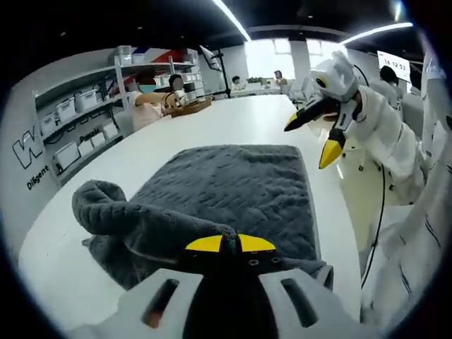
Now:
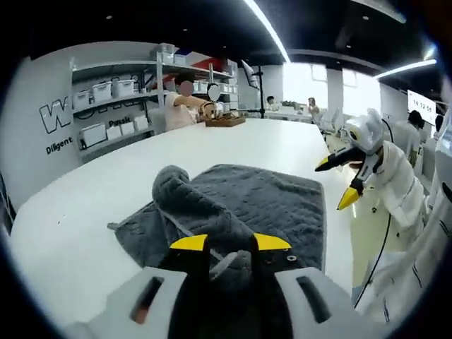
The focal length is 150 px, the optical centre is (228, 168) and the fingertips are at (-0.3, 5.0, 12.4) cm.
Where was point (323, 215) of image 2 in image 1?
[306, 181]
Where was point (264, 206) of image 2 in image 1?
[233, 184]
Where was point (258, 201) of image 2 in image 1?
[225, 179]
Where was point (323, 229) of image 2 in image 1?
[309, 198]
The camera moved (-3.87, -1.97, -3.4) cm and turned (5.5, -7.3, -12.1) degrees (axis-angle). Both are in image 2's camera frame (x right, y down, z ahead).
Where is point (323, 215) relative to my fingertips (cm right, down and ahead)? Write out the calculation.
Match in image 1: (306, 181)
Lens distortion: too large to triangulate
Estimated depth ≈ 23.9 cm
Right of the camera ≈ 18.6 cm
Down from the camera ≈ 9.1 cm
From the fingertips = (right, down, depth) - fingertips = (18.6, 9.1, 23.9) - (-0.3, 5.0, 12.4) = (18.9, 4.1, 11.5) cm
Between the fingers? no
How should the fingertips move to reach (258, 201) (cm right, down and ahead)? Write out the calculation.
Match in image 1: (225, 179)
Lens distortion: small
Corrected for the turn = (225, 179) rotated by (-5.5, 7.3, 12.1) degrees = (240, 195)
Parallax in x = 240 - 258 = -18 px
Pixels from centre = 240 - 228 = 12 px
Depth = (focal length * move right - pixels from centre * move ahead) / parallax = (150 * (-3.87) - 12 * (-3.4)) / (-18) = (-580.5 - (-40.8)) / (-18) = -539.7 / (-18) = 30.0 cm
Right of the camera ≈ 6.1 cm
Down from the camera ≈ 6.8 cm
From the fingertips = (right, down, depth) - fingertips = (6.1, 6.8, 30.0) - (-0.3, 5.0, 12.4) = (6.4, 1.8, 17.6) cm
Between the fingers? no
